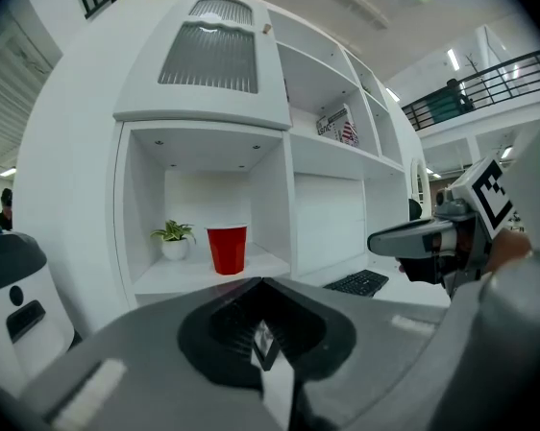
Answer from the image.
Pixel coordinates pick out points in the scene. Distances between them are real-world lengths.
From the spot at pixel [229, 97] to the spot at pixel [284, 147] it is 0.127 meters.
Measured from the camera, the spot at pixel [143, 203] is 0.205 meters away.
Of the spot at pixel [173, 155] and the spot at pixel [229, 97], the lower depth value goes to the spot at pixel [229, 97].
